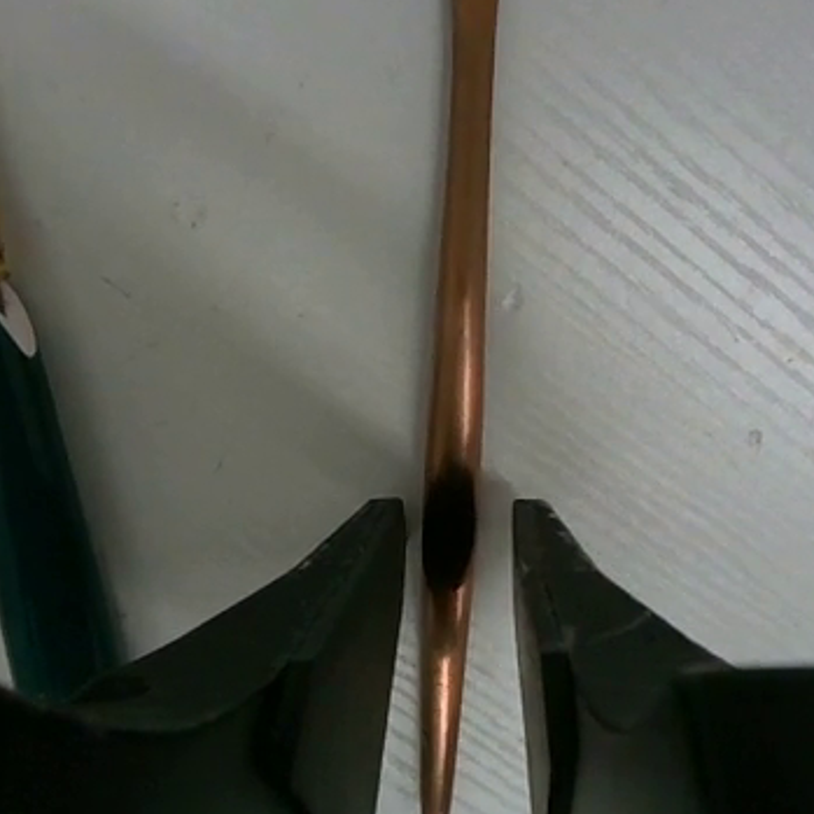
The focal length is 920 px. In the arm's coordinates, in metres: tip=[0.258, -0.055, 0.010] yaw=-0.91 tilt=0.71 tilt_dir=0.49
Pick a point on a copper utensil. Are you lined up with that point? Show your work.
Copper utensil: at (458, 267)
Where the gripper would land if lowered straight down: (468, 514)
Gap right in the picture ~ -0.001 m
Gap up in the picture ~ 0.040 m
Picture right, in the arm's axes = (cos(yaw), sin(yaw)) = (cos(-0.91), sin(-0.91)) = (0.614, -0.790)
Picture up, in the arm's axes = (-sin(yaw), cos(yaw)) = (0.790, 0.614)
Move = gap right * picture right + gap up * picture up = -0.001 * (0.614, -0.790) + 0.040 * (0.790, 0.614) = (0.031, 0.025) m
Target = tip + move = (0.258, -0.055) + (0.031, 0.025) = (0.289, -0.030) m
Length of the move = sqrt(0.031**2 + 0.025**2) = 0.040 m
Lined up (within 0.02 m)? 0.040 >= 0.02, so no
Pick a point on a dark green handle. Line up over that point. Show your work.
Dark green handle: at (33, 488)
Where the gripper would land if lowered straight down: (468, 514)
Gap right in the picture ~ -0.065 m
Gap up in the picture ~ 0.009 m
Picture right, in the arm's axes = (cos(yaw), sin(yaw)) = (cos(-0.91), sin(-0.91)) = (0.614, -0.790)
Picture up, in the arm's axes = (-sin(yaw), cos(yaw)) = (0.790, 0.614)
Move = gap right * picture right + gap up * picture up = -0.065 * (0.614, -0.790) + 0.009 * (0.790, 0.614) = (-0.033, 0.057) m
Target = tip + move = (0.258, -0.055) + (-0.033, 0.057) = (0.225, 0.002) m
Length of the move = sqrt((-0.033)**2 + 0.057**2) = 0.066 m
Lined up to begin with (within 0.02 m)? 0.066 >= 0.02, so no
